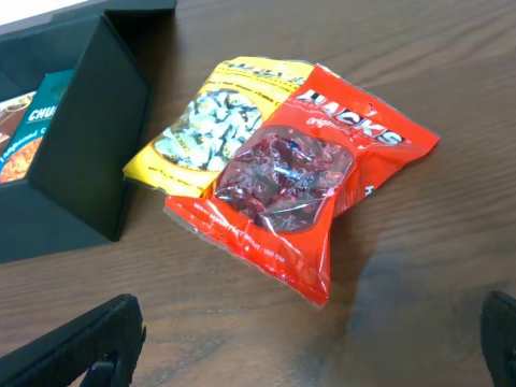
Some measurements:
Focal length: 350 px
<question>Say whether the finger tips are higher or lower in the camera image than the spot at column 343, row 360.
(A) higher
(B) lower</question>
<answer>(A)</answer>
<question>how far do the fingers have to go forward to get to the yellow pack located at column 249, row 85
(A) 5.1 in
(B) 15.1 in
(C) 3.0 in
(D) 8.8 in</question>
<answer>(D)</answer>
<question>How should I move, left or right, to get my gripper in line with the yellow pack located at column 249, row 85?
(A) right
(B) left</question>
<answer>(B)</answer>
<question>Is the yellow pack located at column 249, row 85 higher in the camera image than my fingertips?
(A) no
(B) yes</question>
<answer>(B)</answer>
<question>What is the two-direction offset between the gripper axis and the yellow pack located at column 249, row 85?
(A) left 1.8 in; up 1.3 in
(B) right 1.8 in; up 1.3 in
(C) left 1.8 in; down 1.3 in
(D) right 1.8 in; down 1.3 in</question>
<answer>(A)</answer>
